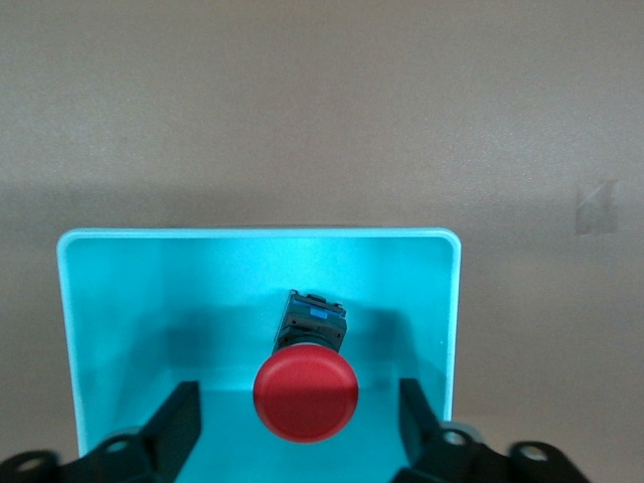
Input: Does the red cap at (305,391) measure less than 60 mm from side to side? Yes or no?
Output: yes
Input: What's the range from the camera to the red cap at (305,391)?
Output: 13.9 cm
